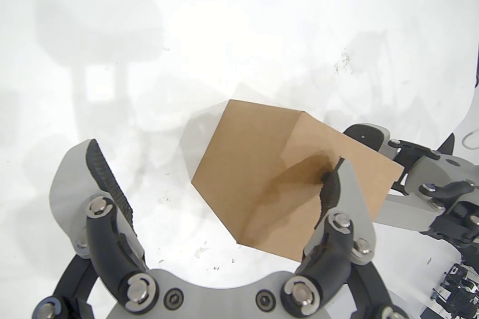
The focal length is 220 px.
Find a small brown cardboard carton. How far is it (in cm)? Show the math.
Location: (266, 159)
Edges: (253, 247), (322, 123)
Apparent size = sqrt((322 - 253)**2 + (247 - 123)**2) = 142 px
Actual size ~ 8.1 cm
Distance from the camera = focal length * actual size / apparent size = 220 * 8.1 / 142 = 12.5 cm
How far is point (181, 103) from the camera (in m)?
0.164
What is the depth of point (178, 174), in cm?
18.1
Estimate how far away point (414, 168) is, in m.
0.184
